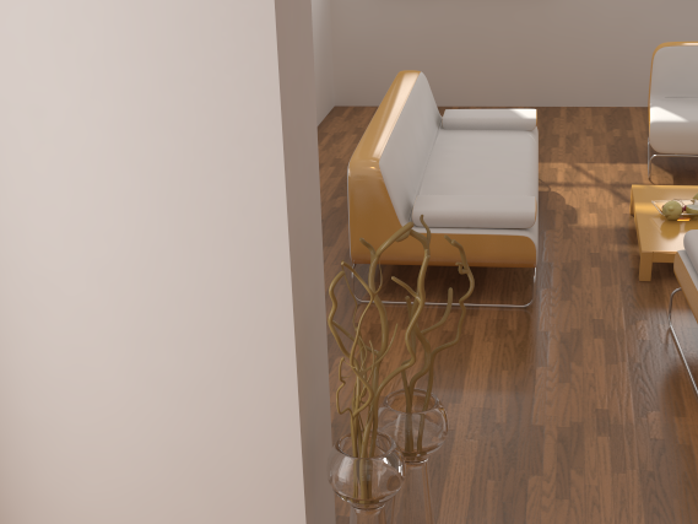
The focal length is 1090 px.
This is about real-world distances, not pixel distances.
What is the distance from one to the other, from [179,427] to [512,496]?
1.22 meters

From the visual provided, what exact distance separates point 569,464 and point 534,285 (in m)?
1.30

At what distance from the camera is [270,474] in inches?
109

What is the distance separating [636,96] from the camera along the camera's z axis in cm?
812

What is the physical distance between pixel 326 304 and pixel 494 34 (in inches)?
153

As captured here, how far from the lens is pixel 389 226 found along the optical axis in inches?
188

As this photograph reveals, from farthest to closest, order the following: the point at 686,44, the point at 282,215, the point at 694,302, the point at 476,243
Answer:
the point at 686,44, the point at 476,243, the point at 694,302, the point at 282,215

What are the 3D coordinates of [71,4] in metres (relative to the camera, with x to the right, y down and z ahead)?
(-0.61, -0.56, 2.40)

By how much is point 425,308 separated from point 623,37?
3.97m

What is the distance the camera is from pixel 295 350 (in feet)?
8.58

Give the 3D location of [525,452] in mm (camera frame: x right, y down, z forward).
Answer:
(601, 648, 3691)

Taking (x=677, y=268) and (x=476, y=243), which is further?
(x=476, y=243)

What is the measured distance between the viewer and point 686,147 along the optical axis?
6335 millimetres

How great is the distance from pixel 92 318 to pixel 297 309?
0.52m

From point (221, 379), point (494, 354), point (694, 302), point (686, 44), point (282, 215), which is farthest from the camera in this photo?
point (686, 44)

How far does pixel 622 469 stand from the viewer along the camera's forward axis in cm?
357

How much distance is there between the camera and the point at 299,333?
266 cm

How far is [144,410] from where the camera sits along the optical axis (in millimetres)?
2761

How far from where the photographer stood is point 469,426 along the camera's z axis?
387cm

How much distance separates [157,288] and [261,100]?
21.5 inches

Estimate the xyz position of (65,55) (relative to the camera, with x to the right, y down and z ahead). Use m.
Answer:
(-0.63, -0.46, 2.45)

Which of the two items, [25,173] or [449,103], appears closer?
[25,173]

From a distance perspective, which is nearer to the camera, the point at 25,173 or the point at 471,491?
the point at 25,173
